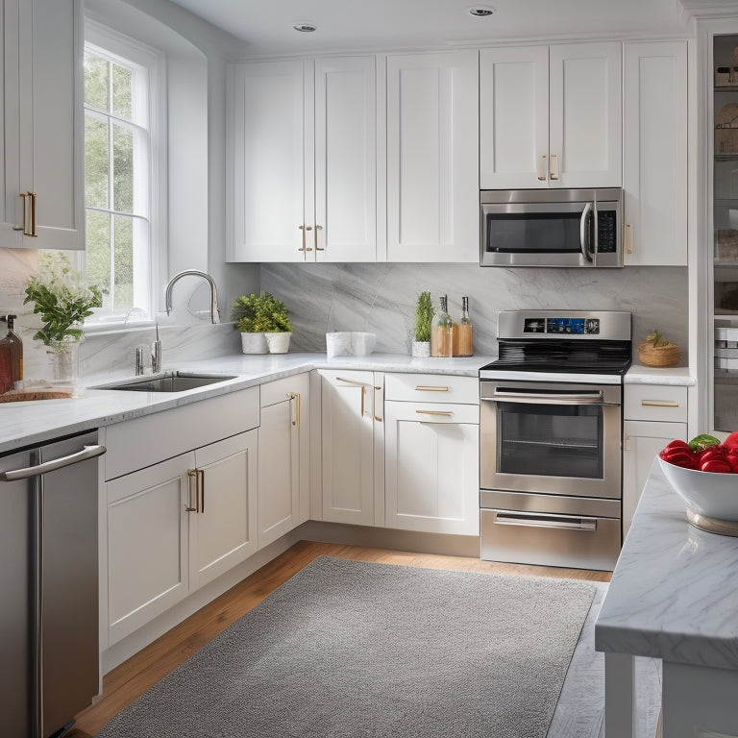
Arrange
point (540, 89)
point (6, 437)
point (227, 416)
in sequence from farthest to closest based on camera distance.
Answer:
point (540, 89)
point (227, 416)
point (6, 437)

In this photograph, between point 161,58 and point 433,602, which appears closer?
point 433,602

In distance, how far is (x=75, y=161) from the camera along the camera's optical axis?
117 inches

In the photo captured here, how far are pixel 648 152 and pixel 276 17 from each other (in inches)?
70.7

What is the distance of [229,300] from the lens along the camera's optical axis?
15.2 feet

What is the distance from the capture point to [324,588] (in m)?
3.59

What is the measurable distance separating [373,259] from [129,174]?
4.07 feet

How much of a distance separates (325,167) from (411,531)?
6.13 ft

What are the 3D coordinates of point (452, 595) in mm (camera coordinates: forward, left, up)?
(3547, -341, -927)

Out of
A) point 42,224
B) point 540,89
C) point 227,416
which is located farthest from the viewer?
point 540,89

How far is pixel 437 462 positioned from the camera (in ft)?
13.2

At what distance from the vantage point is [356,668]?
2857mm

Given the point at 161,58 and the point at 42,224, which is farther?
the point at 161,58

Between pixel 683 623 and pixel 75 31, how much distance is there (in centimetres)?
271

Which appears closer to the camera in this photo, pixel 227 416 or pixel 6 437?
pixel 6 437

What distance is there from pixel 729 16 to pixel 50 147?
2764 mm

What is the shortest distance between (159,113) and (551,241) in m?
2.00

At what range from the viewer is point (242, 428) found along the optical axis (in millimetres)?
3461

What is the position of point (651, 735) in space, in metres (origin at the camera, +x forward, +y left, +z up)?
(2.44, -0.80, -1.03)

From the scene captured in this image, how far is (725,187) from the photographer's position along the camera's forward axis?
145 inches

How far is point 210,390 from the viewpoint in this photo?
316 cm

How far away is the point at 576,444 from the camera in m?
3.84

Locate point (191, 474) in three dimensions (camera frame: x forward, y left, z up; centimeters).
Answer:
(305, 63, -37)
